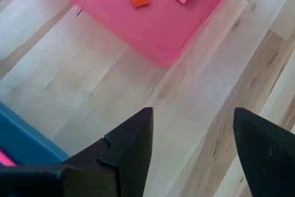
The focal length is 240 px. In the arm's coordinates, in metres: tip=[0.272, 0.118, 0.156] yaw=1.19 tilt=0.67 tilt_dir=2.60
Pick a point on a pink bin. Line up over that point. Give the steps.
Pink bin: pixel (159, 16)
Going straight down, the gripper lands at: (166, 141)
Gap right in the picture ≈ -0.012 m
Gap up in the picture ≈ 0.158 m
Picture right, in the arm's axes = (cos(yaw), sin(yaw)) = (cos(1.19), sin(1.19)) = (0.372, 0.928)
Picture up, in the arm's axes = (-sin(yaw), cos(yaw)) = (-0.928, 0.372)
Move = gap right × picture right + gap up × picture up = -0.012 × (0.372, 0.928) + 0.158 × (-0.928, 0.372) = (-0.151, 0.048) m
Target = tip + move = (0.272, 0.118) + (-0.151, 0.048) = (0.121, 0.166) m
Distance to move = √((-0.151)² + 0.048²) = 0.158 m
Lined up to begin with (within 0.02 m)? 0.158 ≥ 0.02, so no
